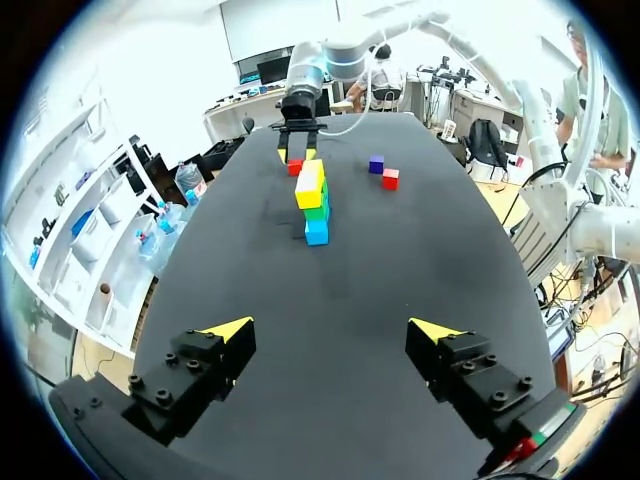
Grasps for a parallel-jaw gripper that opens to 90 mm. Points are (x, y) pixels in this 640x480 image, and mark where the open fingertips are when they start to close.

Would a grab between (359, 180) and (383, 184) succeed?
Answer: No

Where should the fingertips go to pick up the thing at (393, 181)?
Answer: [[378, 181], [402, 184]]

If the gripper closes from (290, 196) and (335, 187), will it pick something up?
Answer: Yes

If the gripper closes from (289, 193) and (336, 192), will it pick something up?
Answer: Yes

